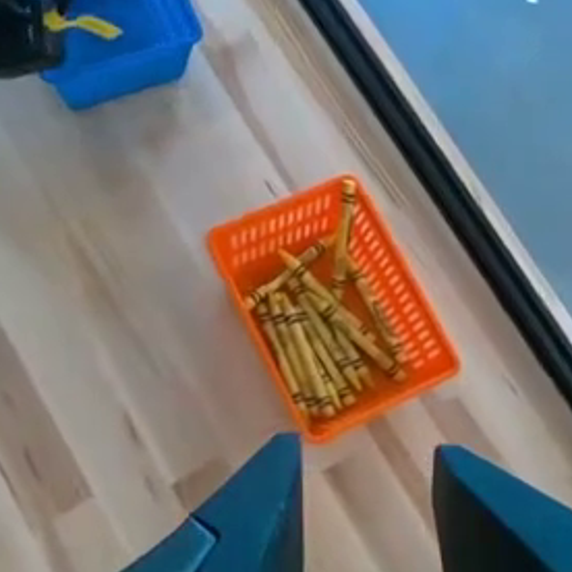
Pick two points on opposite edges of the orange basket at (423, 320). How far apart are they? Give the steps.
Actual size ≈ 11.8 cm
Opposite edges: (254, 343), (407, 263)
Size in the image = √((407 − 254)² + (343 − 263)²) = 173 px
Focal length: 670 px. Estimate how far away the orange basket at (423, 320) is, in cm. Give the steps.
Distance = focal length × actual size / size in the image = 670 × 11.8 / 173 = 45.7 cm
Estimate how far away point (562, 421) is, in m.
0.50
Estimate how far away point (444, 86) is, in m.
1.61
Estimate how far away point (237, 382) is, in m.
0.47
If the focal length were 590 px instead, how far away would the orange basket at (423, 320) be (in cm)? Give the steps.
Distance = focal length × actual size / size in the image = 590 × 11.8 / 173 = 40.2 cm
